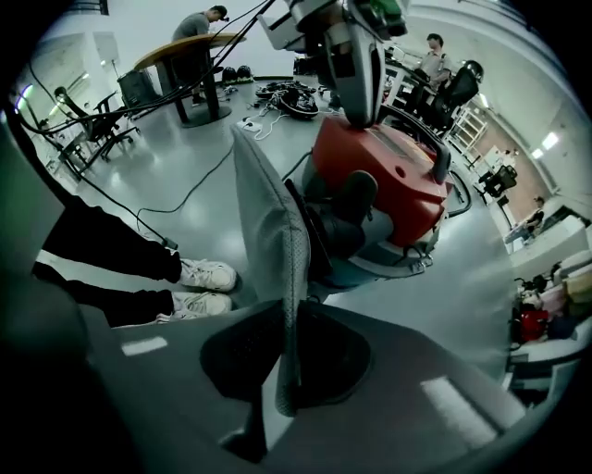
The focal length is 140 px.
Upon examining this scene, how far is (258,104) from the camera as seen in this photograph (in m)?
1.16

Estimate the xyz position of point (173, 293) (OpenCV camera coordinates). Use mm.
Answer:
(-351, 178, 311)

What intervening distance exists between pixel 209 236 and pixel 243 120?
0.99 meters

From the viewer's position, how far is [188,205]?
0.57 metres

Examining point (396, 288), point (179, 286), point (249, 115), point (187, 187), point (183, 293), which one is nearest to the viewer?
point (183, 293)

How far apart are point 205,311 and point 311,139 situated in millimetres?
1123

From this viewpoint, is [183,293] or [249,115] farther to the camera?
[249,115]

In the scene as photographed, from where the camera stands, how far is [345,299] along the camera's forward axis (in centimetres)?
46.2

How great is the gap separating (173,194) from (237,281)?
58.6cm

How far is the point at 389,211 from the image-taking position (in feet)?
0.42

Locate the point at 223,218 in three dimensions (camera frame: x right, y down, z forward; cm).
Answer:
(-30.4, -6.3, 55.9)

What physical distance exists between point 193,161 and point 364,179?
993 mm

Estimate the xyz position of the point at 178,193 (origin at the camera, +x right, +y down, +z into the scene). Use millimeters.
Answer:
(-606, -202, 592)

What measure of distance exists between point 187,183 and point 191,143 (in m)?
0.48

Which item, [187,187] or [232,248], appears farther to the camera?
[187,187]

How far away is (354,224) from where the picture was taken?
12.9cm

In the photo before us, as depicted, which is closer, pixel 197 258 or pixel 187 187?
pixel 197 258

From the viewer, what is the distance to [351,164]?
13.0 cm

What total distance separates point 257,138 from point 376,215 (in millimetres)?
1005

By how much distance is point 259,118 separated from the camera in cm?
100.5

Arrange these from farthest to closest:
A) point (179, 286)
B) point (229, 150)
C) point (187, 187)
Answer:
point (229, 150) > point (187, 187) > point (179, 286)

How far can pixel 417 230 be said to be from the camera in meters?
0.13

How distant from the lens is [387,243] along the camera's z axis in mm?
155
